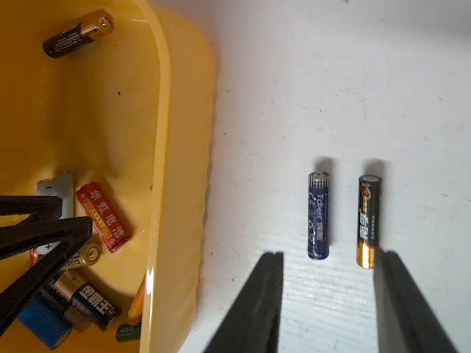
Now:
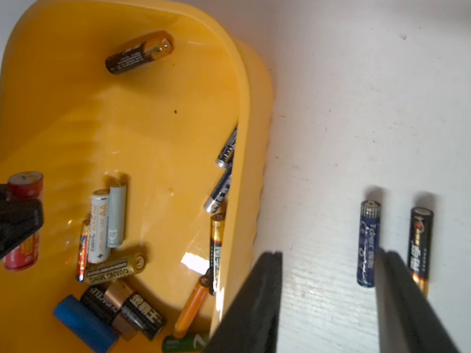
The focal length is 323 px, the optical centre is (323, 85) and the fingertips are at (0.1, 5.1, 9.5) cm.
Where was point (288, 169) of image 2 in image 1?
[237, 145]
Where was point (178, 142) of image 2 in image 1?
[123, 125]
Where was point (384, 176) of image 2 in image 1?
[332, 146]
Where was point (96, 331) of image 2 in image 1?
[46, 322]
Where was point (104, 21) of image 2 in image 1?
[34, 0]
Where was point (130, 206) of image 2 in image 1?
[78, 194]
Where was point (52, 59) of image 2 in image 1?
out of view
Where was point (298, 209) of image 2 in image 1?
[248, 185]
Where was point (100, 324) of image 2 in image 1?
[51, 315]
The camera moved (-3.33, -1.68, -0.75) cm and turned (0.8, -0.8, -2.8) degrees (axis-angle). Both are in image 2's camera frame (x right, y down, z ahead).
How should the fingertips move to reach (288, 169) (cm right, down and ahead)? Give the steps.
Same point in image 1: (237, 145)
Lens distortion: small
Corrected for the turn = (237, 145) rotated by (-0.8, 0.8, 2.8) degrees = (239, 145)
Shift in x = 239 - 288 = -49 px
Pixels from centre = 239 - 323 = -84 px
Depth = (focal length × move right - pixels from centre × move ahead) / shift = (323 × (-3.33) - (-84) × (-0.75)) / (-49) = (-1075.59 - 63) / (-49) = -1138.59 / (-49) = 23.2 cm
Right of the camera ≈ -2.5 cm
Down from the camera ≈ 5.7 cm
Offset = (right, down, depth) - fingertips = (-2.5, 5.7, 23.2) - (0.1, 5.1, 9.5) = (-2.6, 0.6, 13.7) cm
Between the fingers? no
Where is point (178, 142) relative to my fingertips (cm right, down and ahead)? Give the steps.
Same point in image 1: (123, 125)
Lens distortion: small
Corrected for the turn = (123, 125) rotated by (-0.8, 0.8, 2.8) degrees = (127, 120)
Shift in x = 127 - 178 = -51 px
Pixels from centre = 127 - 323 = -196 px
Depth = (focal length × move right - pixels from centre × move ahead) / shift = (323 × (-3.33) - (-196) × (-0.75)) / (-51) = (-1075.59 - 147) / (-51) = -1222.59 / (-51) = 24.0 cm
Right of the camera ≈ -10.8 cm
Down from the camera ≈ 4.0 cm
Offset = (right, down, depth) - fingertips = (-10.8, 4.0, 24.0) - (0.1, 5.1, 9.5) = (-10.9, -1.1, 14.5) cm
Between the fingers? no
